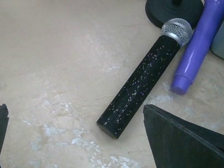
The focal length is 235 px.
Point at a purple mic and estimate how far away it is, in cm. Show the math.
Location: (199, 37)
Edges: (192, 34), (211, 42)
Size in pixels = sqrt((211 - 192)^2 + (42 - 34)^2) = 21 px
Physical size: about 3.2 cm
Distance from the camera = focal length * physical size / size in pixels = 235 * 3.2 / 21 = 35.8 cm
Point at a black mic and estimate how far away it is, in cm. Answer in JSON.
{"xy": [145, 81], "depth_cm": 35.6}
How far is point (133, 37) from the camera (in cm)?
44.1
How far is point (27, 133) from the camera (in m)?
0.366
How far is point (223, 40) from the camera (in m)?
0.364
